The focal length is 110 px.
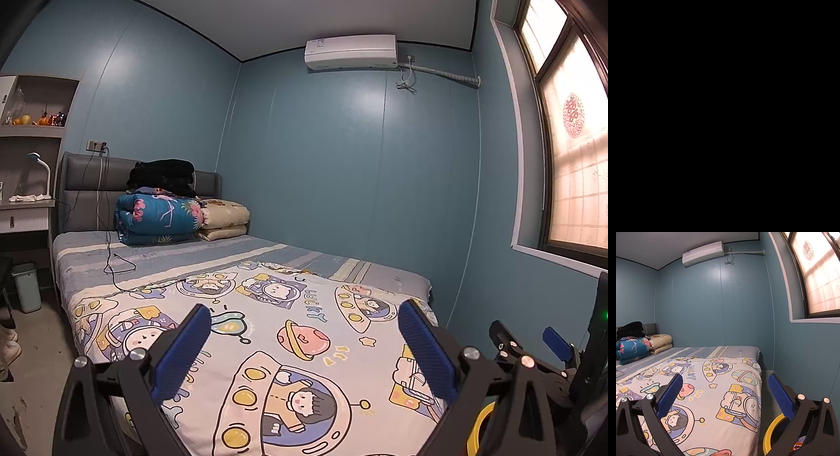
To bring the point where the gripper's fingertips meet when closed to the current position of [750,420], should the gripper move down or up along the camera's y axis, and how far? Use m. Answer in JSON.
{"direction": "down", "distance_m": 0.256}

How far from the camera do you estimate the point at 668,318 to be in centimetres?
211.0

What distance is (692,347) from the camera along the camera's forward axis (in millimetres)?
1973

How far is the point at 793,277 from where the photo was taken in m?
0.729

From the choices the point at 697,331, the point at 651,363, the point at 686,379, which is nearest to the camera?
the point at 686,379

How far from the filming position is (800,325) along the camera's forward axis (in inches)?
24.28

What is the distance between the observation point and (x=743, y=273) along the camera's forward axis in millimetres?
1561

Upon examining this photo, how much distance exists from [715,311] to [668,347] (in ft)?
4.031

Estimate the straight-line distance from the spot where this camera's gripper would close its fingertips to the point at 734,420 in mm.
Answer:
301

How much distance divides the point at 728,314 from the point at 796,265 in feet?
4.364

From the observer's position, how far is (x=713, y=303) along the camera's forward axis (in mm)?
1805

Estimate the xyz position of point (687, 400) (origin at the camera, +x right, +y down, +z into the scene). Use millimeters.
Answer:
(-203, 284, 448)

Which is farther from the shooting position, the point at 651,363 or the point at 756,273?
the point at 756,273

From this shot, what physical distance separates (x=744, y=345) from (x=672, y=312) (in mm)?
1692

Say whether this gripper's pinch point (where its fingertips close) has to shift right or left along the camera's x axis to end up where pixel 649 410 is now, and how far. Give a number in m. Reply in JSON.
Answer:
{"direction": "left", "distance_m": 0.056}

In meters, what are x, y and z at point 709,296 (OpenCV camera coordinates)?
(-0.328, -0.879, 1.790)

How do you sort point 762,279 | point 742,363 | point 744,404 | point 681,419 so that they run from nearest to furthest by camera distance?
point 681,419
point 744,404
point 742,363
point 762,279

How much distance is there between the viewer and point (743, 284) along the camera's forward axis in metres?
1.611

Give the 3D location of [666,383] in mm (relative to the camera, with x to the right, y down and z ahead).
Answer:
(-426, 274, 613)

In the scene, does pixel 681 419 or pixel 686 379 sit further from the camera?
pixel 686 379

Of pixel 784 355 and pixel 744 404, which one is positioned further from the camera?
pixel 784 355

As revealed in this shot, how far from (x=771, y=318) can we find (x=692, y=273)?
182.0 centimetres

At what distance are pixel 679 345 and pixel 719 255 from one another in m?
2.093

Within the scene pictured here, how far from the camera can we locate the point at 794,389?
69.1cm

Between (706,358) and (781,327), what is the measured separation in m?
1.015

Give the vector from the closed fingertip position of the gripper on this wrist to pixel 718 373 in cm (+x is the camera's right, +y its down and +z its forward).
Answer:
(-6.1, 16.3, 58.1)

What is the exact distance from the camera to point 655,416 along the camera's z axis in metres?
0.046
